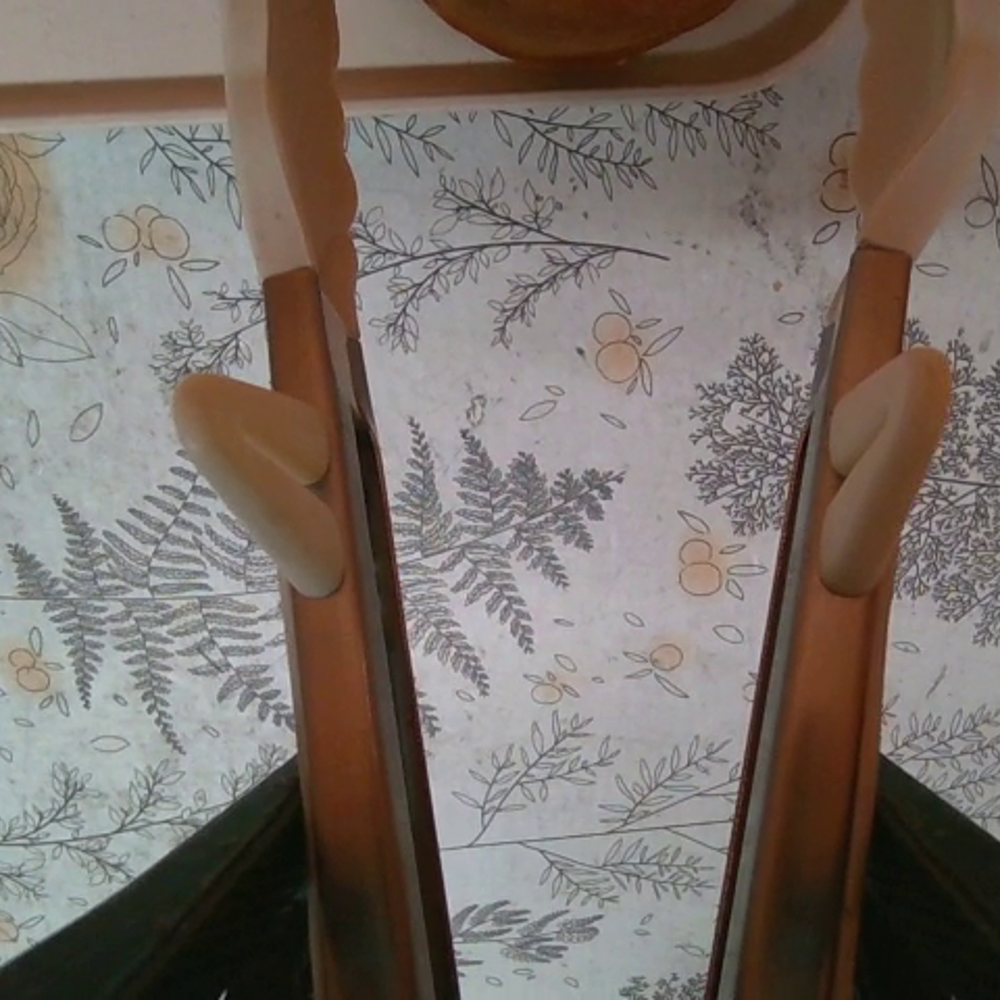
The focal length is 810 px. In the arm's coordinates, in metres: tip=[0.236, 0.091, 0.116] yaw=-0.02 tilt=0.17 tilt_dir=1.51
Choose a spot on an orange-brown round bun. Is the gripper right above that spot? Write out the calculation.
Orange-brown round bun: at (553, 32)
Where the gripper would land: (572, 505)
Error right in the picture ≈ -0.002 m
Error up in the picture ≈ 0.098 m
Picture right, in the arm's axes = (cos(yaw), sin(yaw)) = (cos(-0.02), sin(-0.02)) = (1.000, -0.020)
Picture up, in the arm's axes = (-sin(yaw), cos(yaw)) = (0.020, 1.000)
Move = error right × picture right + error up × picture up = -0.002 × (1.000, -0.020) + 0.098 × (0.020, 1.000) = (0.000, 0.098) m
Goal = tip + move = (0.236, 0.091) + (0.000, 0.098) = (0.236, 0.189) m
Length of the move = √(0.000² + 0.098²) = 0.098 m
Lined up (within 0.02 m)? 0.098 ≥ 0.02, so no
